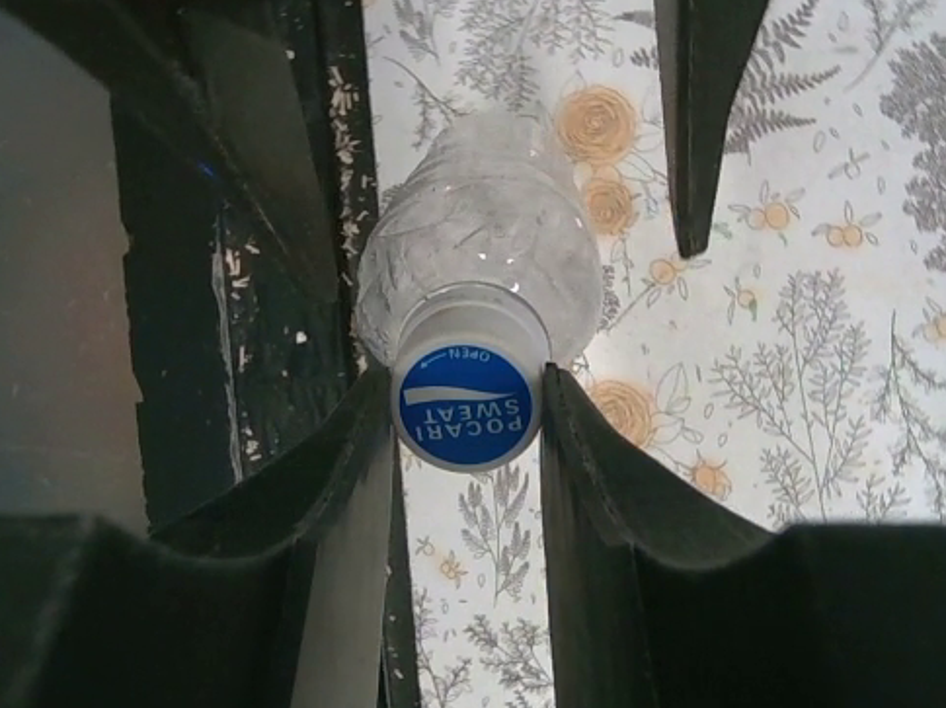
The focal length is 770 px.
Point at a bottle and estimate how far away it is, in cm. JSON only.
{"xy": [480, 277], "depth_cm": 16.4}
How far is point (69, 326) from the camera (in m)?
0.418
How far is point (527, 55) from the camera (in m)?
0.389
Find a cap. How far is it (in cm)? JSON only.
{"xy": [474, 350], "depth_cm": 13.7}
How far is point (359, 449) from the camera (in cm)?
10.1
